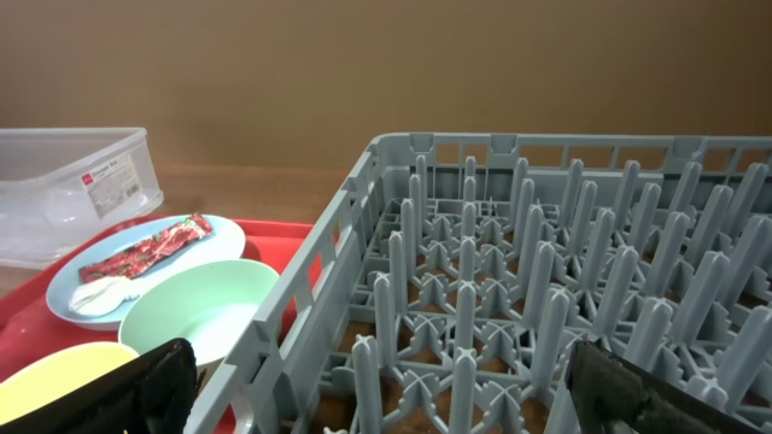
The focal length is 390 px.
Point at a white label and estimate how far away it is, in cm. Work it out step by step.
Location: (111, 181)
Endpoints: (89, 197), (136, 173)
Span in pixels = √((136 − 89)² + (197 − 173)²) = 53 px
Real span ≈ 6.7 cm
Distance = focal length × real span / span in pixels = 390 × 6.7 / 53 = 49.3 cm
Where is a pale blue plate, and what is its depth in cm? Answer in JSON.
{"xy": [221, 247], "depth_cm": 43.8}
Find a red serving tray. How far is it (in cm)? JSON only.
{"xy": [36, 333], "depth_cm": 34.5}
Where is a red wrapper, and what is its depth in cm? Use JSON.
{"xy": [129, 263], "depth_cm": 41.1}
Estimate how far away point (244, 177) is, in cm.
64.0
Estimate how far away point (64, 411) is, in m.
0.060
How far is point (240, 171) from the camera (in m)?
0.663
